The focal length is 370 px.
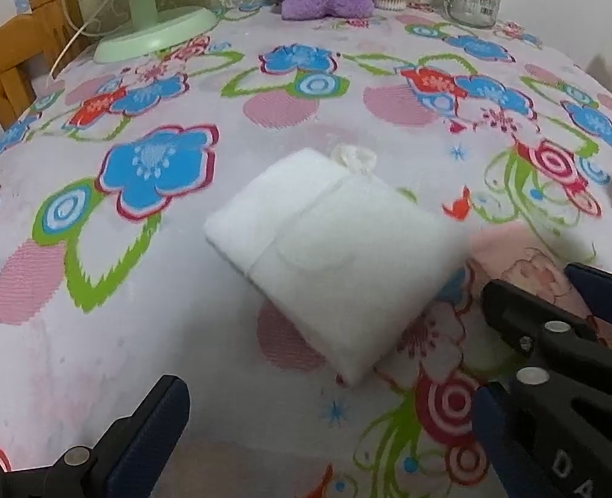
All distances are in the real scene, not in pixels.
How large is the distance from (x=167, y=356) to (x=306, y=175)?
92 millimetres

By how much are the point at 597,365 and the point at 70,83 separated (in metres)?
0.501

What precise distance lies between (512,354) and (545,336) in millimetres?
53

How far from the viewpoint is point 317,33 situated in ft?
1.193

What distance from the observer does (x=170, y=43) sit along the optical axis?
373mm

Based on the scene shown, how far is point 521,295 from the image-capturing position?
0.108 m

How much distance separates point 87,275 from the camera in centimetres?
16.0

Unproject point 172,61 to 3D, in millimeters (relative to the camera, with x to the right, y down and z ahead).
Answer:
(-141, -197, 335)

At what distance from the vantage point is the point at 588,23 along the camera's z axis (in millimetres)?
500

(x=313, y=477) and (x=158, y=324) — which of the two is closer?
(x=313, y=477)

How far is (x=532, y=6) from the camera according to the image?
0.496m

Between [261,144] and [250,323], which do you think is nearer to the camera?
[250,323]

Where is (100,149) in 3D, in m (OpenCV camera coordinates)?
(-0.148, -0.074, 0.231)

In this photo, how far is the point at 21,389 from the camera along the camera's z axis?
12.1 cm

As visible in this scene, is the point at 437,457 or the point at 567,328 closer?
the point at 567,328

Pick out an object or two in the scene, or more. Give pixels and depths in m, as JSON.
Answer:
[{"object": "pouch", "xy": [337, 260], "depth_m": 0.127}]

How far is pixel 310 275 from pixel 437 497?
0.287 feet

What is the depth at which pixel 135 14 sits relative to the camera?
1.225 feet
